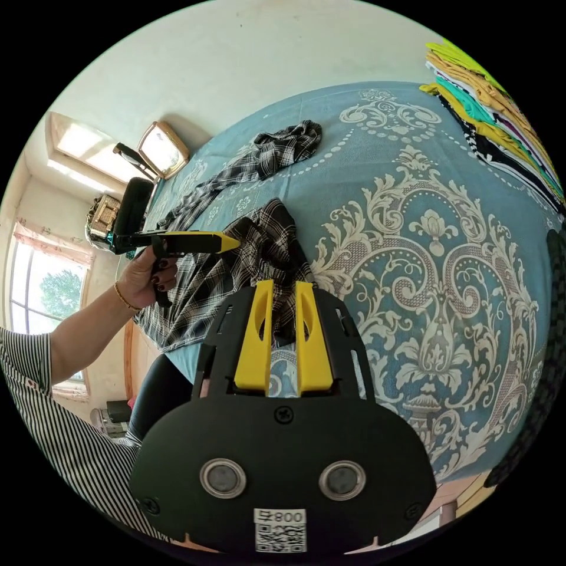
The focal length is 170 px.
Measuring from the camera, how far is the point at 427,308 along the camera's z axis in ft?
0.513

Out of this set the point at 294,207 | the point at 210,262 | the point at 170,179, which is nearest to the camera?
the point at 294,207

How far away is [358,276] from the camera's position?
210 mm

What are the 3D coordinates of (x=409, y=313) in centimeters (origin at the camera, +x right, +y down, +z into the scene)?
(15.0, 3.1, 16.7)

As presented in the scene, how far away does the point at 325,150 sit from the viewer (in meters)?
0.289

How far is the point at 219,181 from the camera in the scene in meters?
0.441

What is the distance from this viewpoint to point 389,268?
191 mm

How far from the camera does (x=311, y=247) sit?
0.255 metres

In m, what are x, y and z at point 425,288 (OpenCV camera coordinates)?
(0.172, 0.000, 0.162)

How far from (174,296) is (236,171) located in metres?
0.416

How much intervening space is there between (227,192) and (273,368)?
1.570ft

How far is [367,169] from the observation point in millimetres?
231

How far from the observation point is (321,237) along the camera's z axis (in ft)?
0.822

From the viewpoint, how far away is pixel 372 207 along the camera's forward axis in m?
0.217

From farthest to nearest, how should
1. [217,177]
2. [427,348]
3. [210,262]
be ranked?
[217,177], [210,262], [427,348]

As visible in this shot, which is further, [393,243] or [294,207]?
[294,207]

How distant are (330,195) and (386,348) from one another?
25.4cm

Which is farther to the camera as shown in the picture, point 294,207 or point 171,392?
point 171,392

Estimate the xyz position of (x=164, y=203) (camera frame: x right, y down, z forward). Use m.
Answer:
(-0.791, -0.556, 0.834)

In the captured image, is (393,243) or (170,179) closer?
(393,243)

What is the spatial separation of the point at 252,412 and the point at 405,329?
0.196 metres

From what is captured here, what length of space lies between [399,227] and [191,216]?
612 mm
